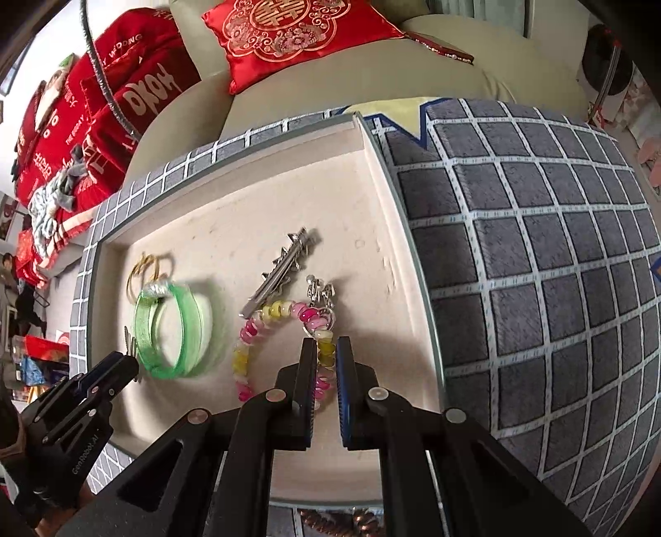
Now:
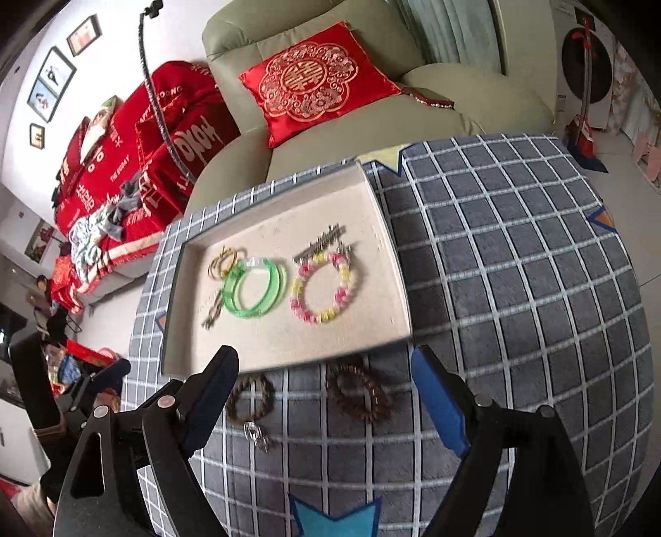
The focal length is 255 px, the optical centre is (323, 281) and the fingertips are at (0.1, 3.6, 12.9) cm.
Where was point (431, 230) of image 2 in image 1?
[482, 264]
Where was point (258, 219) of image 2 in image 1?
[191, 205]
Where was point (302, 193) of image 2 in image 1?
[258, 165]
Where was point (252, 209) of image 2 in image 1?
[183, 188]
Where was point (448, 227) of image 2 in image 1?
[509, 262]
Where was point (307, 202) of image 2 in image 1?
[263, 179]
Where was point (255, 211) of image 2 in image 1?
[187, 192]
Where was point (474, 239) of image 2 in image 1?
[542, 289]
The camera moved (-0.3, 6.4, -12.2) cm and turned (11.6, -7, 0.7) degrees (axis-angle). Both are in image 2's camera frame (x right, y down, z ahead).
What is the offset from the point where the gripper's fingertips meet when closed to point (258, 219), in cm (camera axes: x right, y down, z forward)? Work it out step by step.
Match in image 1: (191, 205)
Lens distortion: noticeable, but triangulation still works here
With the camera's turn undone = (191, 205) rotated by (-11.6, 7, -0.7) degrees = (232, 262)
Parallax in y = 262 - 219 = 43 px
Pixels from centre = 262 - 281 = -19 px
Depth = (focal length * move down - pixels from centre * move ahead) / parallax = (255 * 6.4 - (-19) * (-12.2)) / 43 = (1632 - 231.8) / 43 = 1400.2 / 43 = 32.6 cm
Right of the camera ≈ -8.7 cm
Down from the camera ≈ -8.4 cm
From the fingertips = (right, down, depth) - fingertips = (-8.7, -8.4, 32.6) - (0.1, 3.6, 12.9) = (-8.8, -12.0, 19.7) cm
If I closed now, would that point be between the fingertips? no
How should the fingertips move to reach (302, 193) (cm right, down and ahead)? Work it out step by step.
Match in image 1: (258, 165)
Lens distortion: noticeable, but triangulation still works here
With the camera's turn undone = (258, 165) rotated by (-11.6, 7, -0.7) degrees = (293, 225)
Parallax in y = 225 - 193 = 32 px
Pixels from centre = 225 - 281 = -56 px
Depth = (focal length * move down - pixels from centre * move ahead) / parallax = (255 * 6.4 - (-56) * (-12.2)) / 32 = (1632 - 683.2) / 32 = 948.8 / 32 = 29.6 cm
Right of the camera ≈ -2.6 cm
Down from the camera ≈ -10.7 cm
From the fingertips = (right, down, depth) - fingertips = (-2.6, -10.7, 29.6) - (0.1, 3.6, 12.9) = (-2.7, -14.3, 16.7) cm
If I closed now, would that point be between the fingertips? no
